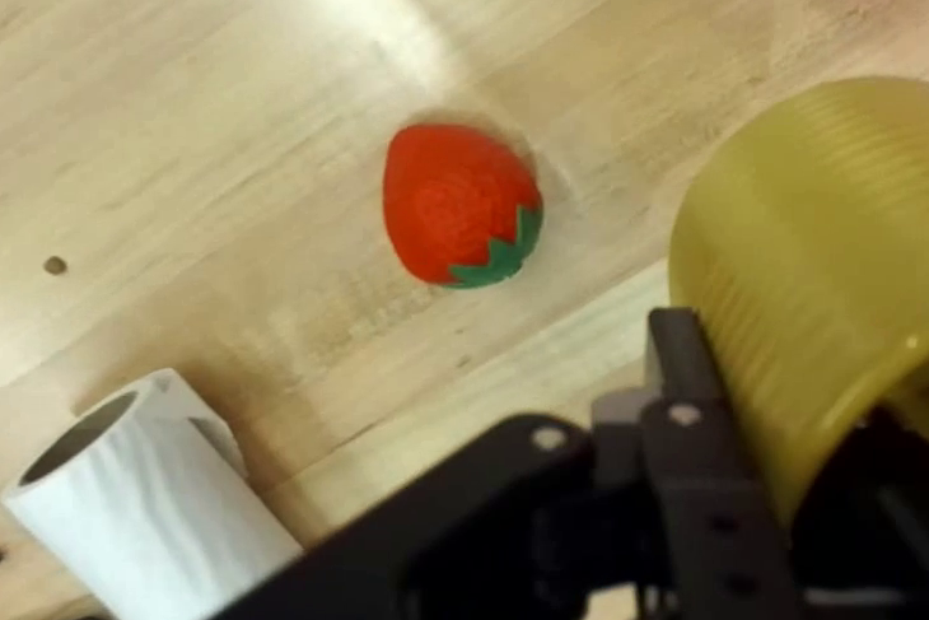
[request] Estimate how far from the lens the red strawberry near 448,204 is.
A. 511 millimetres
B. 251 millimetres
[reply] B. 251 millimetres
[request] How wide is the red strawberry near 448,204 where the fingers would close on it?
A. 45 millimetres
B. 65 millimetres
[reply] A. 45 millimetres
